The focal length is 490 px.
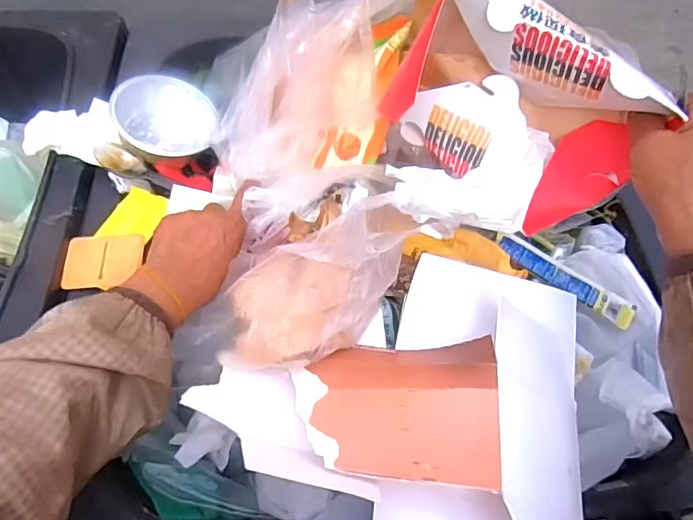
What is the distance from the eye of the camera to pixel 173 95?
53.0cm

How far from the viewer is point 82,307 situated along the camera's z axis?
32.0 cm

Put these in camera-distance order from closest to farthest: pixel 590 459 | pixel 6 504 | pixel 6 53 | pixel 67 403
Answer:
pixel 6 504 < pixel 67 403 < pixel 590 459 < pixel 6 53

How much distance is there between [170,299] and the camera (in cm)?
37.2

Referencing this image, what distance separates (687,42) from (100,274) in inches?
98.35

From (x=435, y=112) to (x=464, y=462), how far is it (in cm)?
25.3

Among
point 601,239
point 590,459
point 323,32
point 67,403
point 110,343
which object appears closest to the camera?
point 67,403

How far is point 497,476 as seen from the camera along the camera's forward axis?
31.0 cm

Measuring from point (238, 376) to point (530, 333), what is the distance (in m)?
0.237

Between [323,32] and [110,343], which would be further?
[323,32]

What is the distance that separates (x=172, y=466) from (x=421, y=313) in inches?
8.87

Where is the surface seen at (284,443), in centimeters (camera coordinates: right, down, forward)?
(-4.1, 12.3, 32.9)

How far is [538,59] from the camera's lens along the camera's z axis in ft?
1.037

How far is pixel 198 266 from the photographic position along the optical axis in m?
0.399

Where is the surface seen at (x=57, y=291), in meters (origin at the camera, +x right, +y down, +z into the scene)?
(-0.253, 0.027, 0.430)

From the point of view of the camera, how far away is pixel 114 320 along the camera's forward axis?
333 millimetres

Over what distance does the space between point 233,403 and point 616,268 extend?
375 millimetres

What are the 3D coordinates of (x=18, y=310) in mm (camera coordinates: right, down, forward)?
(-271, 42, 407)

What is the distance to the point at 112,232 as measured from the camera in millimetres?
463

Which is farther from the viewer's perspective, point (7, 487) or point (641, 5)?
point (641, 5)

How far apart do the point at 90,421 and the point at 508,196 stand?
1.062 ft

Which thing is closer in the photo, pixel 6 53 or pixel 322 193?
pixel 322 193

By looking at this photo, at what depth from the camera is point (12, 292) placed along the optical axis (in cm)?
41.0
